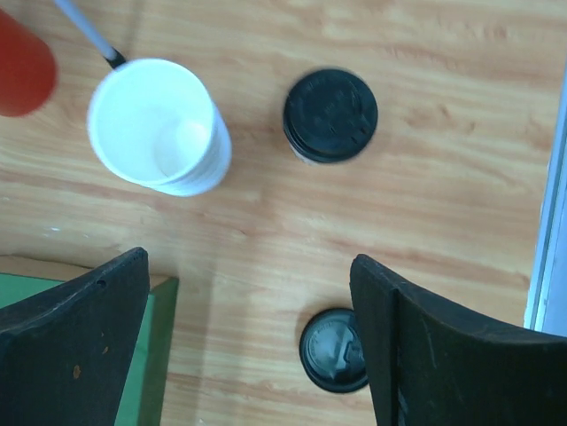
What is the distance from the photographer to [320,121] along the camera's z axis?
345 millimetres

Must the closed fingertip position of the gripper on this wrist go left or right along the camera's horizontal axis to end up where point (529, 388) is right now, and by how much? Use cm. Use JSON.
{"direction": "right", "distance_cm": 4.7}

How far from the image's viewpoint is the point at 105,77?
0.45 m

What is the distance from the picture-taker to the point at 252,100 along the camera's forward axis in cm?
46.2

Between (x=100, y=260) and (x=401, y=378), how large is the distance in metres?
0.43

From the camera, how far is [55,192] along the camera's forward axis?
444 millimetres

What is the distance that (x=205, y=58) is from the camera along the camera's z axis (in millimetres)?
460

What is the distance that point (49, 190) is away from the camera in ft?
1.46

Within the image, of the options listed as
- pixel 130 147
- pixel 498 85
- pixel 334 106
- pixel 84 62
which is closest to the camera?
pixel 130 147

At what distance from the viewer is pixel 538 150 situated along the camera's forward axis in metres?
0.48

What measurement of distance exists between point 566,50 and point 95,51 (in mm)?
587

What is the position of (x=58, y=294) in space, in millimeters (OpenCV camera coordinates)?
(-57, 21, 94)

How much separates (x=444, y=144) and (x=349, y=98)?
190 millimetres

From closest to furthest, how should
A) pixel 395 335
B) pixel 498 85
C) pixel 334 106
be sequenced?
pixel 395 335, pixel 334 106, pixel 498 85

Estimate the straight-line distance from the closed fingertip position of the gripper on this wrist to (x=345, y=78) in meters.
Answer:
0.25

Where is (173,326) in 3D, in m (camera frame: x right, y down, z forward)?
(-0.132, 0.135, 0.447)

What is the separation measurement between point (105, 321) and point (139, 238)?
36.6cm

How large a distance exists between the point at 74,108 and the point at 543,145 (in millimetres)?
580

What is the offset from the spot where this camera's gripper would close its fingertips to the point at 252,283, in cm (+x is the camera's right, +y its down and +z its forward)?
(-2.4, 6.8, 30.8)

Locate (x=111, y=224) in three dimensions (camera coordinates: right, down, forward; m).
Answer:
(-0.208, 0.015, 0.447)

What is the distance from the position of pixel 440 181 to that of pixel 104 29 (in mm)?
453

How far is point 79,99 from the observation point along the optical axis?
448mm

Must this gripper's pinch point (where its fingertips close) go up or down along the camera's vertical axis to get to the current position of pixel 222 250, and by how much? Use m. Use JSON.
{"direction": "down", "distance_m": 0.028}

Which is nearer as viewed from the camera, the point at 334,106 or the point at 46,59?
the point at 334,106

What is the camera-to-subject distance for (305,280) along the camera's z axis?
461 mm

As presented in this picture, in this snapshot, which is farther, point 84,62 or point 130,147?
point 84,62
